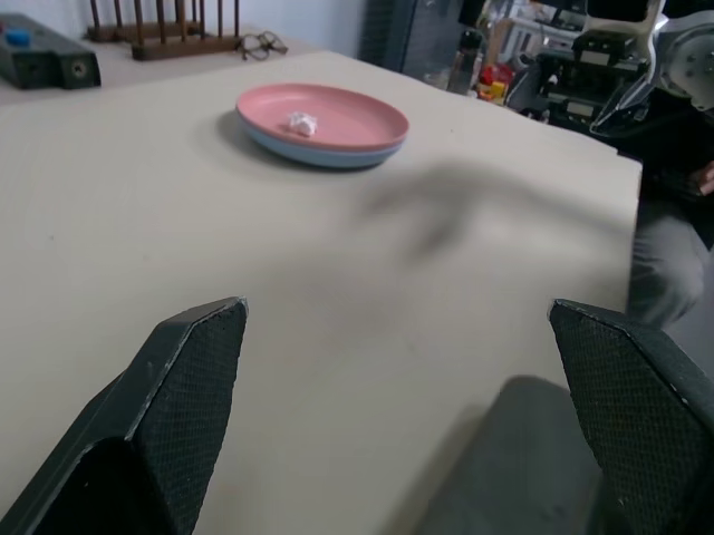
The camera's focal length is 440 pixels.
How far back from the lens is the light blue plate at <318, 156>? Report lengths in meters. 0.440 m, roughly.
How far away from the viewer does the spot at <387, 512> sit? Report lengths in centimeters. Depth: 20.1 cm.
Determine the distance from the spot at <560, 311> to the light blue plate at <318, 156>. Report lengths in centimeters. Just about 37.1 cm.
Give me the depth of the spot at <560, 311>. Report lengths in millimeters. Close to 100 mm.
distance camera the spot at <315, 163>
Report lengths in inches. 17.8 in.
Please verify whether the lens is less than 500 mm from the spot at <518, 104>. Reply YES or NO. YES
